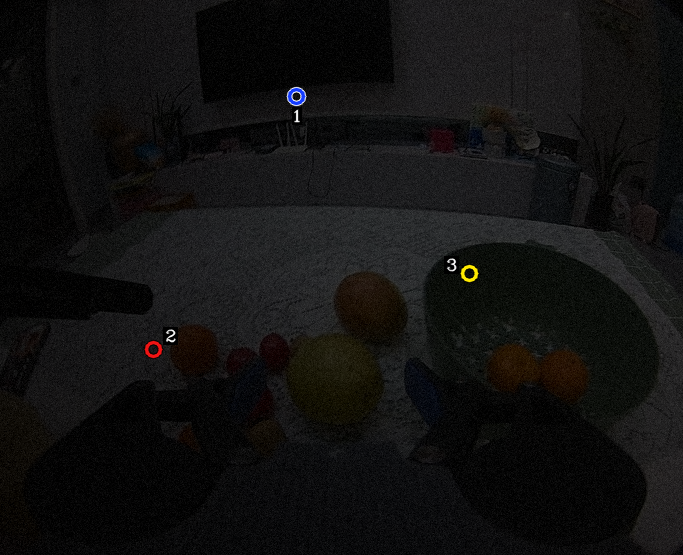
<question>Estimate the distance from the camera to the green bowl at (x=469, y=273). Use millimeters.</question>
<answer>It's roughly 270 mm from the lens.</answer>
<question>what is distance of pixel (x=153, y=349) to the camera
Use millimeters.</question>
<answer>It's 295 mm away.</answer>
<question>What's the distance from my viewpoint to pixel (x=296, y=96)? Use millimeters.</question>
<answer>1695 mm.</answer>
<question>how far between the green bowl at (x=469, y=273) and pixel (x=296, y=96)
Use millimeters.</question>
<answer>1873 mm</answer>
